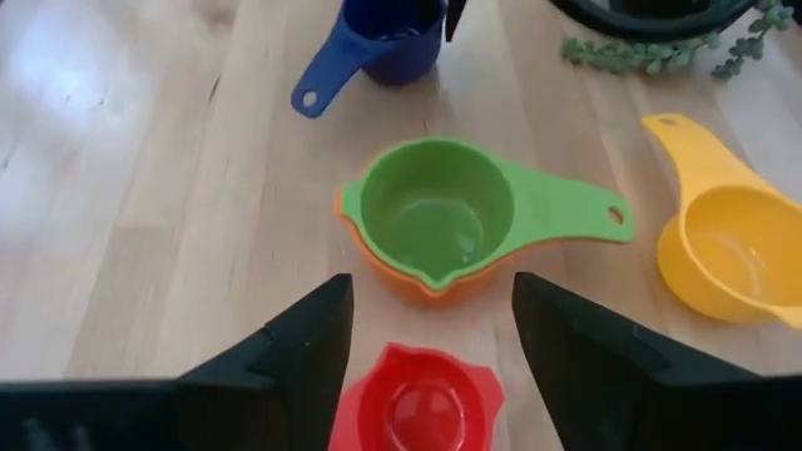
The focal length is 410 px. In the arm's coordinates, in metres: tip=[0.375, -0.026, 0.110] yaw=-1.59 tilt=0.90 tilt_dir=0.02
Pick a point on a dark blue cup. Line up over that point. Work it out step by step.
Dark blue cup: at (394, 50)
Where the gripper would land: (430, 368)
Error right in the picture ~ -0.019 m
Error up in the picture ~ 0.204 m
Picture right, in the arm's axes = (cos(yaw), sin(yaw)) = (cos(-1.59), sin(-1.59)) = (-0.019, -1.000)
Picture up, in the arm's axes = (-sin(yaw), cos(yaw)) = (1.000, -0.019)
Move = error right * picture right + error up * picture up = -0.019 * (-0.019, -1.000) + 0.204 * (1.000, -0.019) = (0.204, 0.015) m
Target = tip + move = (0.375, -0.026) + (0.204, 0.015) = (0.579, -0.011) m
Length of the move = sqrt(0.204**2 + 0.015**2) = 0.205 m
Lined up before the move (within 0.02 m)? 0.205 >= 0.02, so no
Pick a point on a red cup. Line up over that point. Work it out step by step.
Red cup: at (421, 406)
Where the gripper would land: (430, 368)
Error right in the picture ~ -0.004 m
Error up in the picture ~ -0.015 m
Picture right, in the arm's axes = (cos(yaw), sin(yaw)) = (cos(-1.59), sin(-1.59)) = (-0.019, -1.000)
Picture up, in the arm's axes = (-sin(yaw), cos(yaw)) = (1.000, -0.019)
Move = error right * picture right + error up * picture up = -0.004 * (-0.019, -1.000) + (-0.015) * (1.000, -0.019) = (-0.015, 0.004) m
Target = tip + move = (0.375, -0.026) + (-0.015, 0.004) = (0.360, -0.022) m
Length of the move = sqrt((-0.015)**2 + 0.004**2) = 0.016 m
Lined up before the move (within 0.02 m)? 0.016 < 0.02, so yes
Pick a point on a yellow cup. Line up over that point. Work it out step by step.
Yellow cup: at (731, 239)
Where the gripper would land: (430, 368)
Error right in the picture ~ 0.179 m
Error up in the picture ~ 0.074 m
Picture right, in the arm's axes = (cos(yaw), sin(yaw)) = (cos(-1.59), sin(-1.59)) = (-0.019, -1.000)
Picture up, in the arm's axes = (-sin(yaw), cos(yaw)) = (1.000, -0.019)
Move = error right * picture right + error up * picture up = 0.179 * (-0.019, -1.000) + 0.074 * (1.000, -0.019) = (0.071, -0.180) m
Target = tip + move = (0.375, -0.026) + (0.071, -0.180) = (0.446, -0.206) m
Length of the move = sqrt(0.071**2 + (-0.180)**2) = 0.193 m
Lined up before the move (within 0.02 m)? 0.193 >= 0.02, so no
